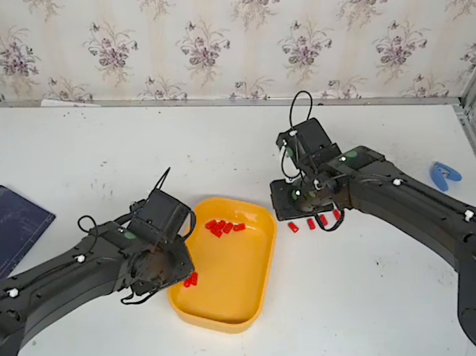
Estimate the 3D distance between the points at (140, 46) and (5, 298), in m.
0.777
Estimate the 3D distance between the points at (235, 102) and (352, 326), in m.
0.607
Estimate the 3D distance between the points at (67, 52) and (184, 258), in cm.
61.0
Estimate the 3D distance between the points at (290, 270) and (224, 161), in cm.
28.6
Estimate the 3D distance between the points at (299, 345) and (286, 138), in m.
0.364
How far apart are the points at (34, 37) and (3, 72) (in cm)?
13.3
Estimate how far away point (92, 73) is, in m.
1.195
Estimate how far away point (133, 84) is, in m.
1.228
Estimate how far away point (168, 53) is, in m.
1.172
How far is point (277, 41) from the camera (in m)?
1.153
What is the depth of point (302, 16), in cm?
110.8
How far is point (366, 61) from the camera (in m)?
1.199
